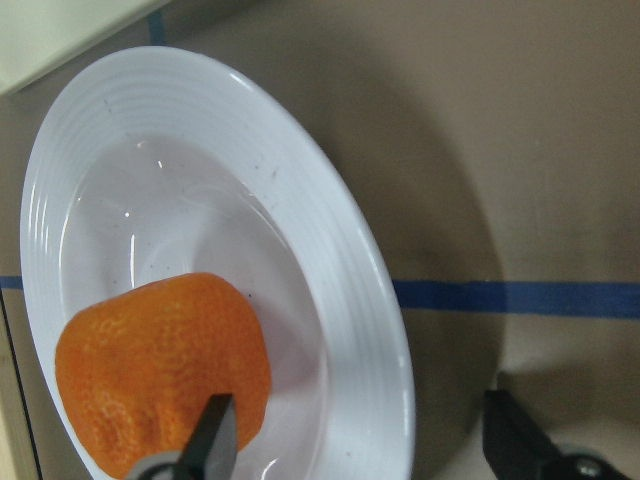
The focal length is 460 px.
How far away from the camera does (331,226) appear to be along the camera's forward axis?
0.420 ft

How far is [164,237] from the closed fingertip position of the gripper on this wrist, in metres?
0.116

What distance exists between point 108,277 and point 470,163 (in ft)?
0.595

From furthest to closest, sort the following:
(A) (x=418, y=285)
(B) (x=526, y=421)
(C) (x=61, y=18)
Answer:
(C) (x=61, y=18) → (A) (x=418, y=285) → (B) (x=526, y=421)

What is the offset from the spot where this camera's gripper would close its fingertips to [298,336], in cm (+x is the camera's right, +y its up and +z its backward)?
(-2.1, 2.2, -1.6)

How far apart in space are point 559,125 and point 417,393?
3.76 inches

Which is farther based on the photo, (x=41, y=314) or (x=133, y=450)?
(x=41, y=314)

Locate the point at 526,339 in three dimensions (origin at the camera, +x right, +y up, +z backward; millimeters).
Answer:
(60, -29, -136)

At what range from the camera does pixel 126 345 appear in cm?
13.9

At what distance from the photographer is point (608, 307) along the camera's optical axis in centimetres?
12.2

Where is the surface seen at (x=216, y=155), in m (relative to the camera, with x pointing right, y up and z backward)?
(-0.035, 0.028, -0.153)

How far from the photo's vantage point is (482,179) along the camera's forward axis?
0.136 meters

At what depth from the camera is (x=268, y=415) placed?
19.4cm

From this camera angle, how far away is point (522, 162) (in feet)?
0.422

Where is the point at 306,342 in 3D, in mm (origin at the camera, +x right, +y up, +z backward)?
(-6, -38, -173)

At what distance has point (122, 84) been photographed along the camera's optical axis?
17.1cm

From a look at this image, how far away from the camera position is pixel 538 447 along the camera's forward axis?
0.113 meters

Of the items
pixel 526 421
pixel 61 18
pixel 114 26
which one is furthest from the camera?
pixel 61 18

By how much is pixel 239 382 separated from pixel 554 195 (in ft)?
0.368

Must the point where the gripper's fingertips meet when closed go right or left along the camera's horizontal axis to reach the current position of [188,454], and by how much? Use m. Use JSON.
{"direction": "left", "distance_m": 0.045}

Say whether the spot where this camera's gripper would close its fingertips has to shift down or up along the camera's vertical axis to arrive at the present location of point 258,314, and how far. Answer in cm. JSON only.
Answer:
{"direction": "up", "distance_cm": 2.8}

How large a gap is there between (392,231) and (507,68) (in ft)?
0.193

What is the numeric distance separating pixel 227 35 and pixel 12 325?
295 millimetres

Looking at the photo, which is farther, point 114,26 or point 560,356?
point 114,26

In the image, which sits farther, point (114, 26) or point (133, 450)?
point (114, 26)

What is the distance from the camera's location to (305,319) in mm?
171

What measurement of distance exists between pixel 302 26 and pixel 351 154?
1.90 inches
